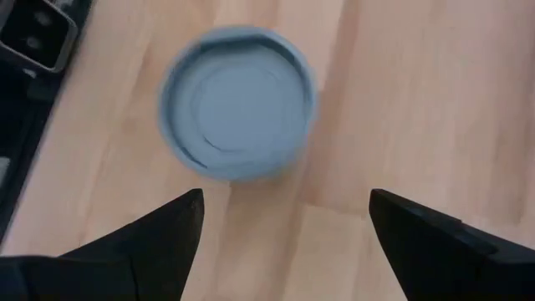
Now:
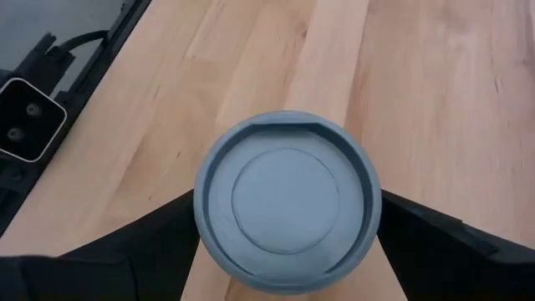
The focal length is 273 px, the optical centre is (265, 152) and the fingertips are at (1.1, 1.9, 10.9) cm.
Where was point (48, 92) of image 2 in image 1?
[52, 1]
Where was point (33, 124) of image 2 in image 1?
[45, 34]
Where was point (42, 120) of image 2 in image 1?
[52, 30]
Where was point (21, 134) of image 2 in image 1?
[37, 43]
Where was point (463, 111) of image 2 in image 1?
out of view
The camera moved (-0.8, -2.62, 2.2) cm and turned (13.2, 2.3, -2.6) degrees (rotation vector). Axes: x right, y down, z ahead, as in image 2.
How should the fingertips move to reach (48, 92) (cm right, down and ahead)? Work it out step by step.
In image 1: (52, 1)
Lens distortion: small
Corrected for the turn = (52, 1) rotated by (-13.2, -2.3, 2.6) degrees = (61, 63)
Parallax in y = 63 - 92 = -29 px
Pixels from centre = 63 - 152 = -89 px
Depth = (focal length · move down - pixels from centre · move ahead) / parallax = (273 · (-2.62) - (-89) · 2.2) / (-29) = (-715.26 - (-195.8)) / (-29) = -519.46 / (-29) = 17.9 cm
Right of the camera ≈ -14.4 cm
Down from the camera ≈ -4.0 cm
Offset = (right, down, depth) - fingertips = (-14.4, -4.0, 17.9) - (1.1, 1.9, 10.9) = (-15.5, -5.9, 7.0) cm
Would closing now pinch that exact spot? no
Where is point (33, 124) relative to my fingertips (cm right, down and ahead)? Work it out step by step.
In image 1: (45, 34)
Lens distortion: small, but the parallax is too slight for a reliable depth
Depth ≈ 16.8 cm
Right of the camera ≈ -14.5 cm
Down from the camera ≈ -1.7 cm
Offset = (right, down, depth) - fingertips = (-14.5, -1.7, 16.8) - (1.1, 1.9, 10.9) = (-15.6, -3.6, 5.9) cm
Would closing now pinch that exact spot? no
